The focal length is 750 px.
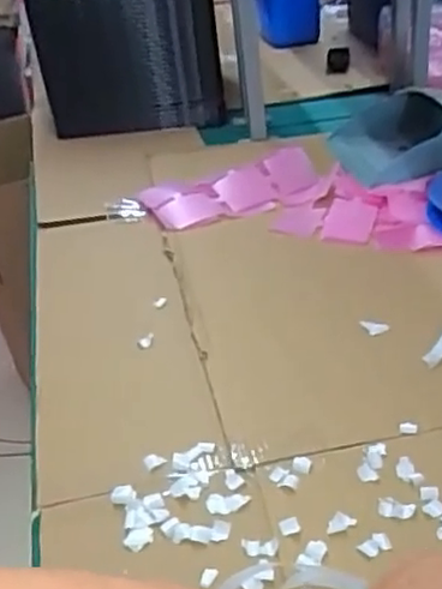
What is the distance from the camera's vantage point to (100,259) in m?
1.318

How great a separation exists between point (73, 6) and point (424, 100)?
0.682 m

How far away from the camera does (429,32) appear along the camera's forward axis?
5.352ft

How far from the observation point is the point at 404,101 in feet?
4.912

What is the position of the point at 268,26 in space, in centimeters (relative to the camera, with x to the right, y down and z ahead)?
(15.9, -80.1, 249.9)

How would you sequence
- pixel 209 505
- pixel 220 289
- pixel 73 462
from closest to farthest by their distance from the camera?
pixel 209 505 < pixel 220 289 < pixel 73 462

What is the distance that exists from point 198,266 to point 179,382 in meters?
0.188

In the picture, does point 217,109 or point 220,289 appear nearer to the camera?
point 220,289

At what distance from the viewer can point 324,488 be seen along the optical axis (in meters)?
0.737

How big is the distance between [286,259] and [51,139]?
718 mm

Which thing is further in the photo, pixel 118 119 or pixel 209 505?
pixel 118 119

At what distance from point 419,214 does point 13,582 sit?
0.997m

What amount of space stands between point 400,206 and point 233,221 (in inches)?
10.64

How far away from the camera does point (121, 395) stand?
1.270 m

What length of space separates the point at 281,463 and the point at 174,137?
96.1 cm

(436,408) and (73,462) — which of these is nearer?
(436,408)

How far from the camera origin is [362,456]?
2.502 ft

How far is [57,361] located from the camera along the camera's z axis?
1.296 meters

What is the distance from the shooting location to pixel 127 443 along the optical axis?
127.8 cm

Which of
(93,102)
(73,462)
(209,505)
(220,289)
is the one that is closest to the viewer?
(209,505)

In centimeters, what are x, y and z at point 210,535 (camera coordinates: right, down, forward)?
(-1.2, 23.1, 70.3)

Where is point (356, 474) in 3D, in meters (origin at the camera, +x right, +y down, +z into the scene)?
(0.137, 0.184, 0.746)

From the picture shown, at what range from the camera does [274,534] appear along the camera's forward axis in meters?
0.692
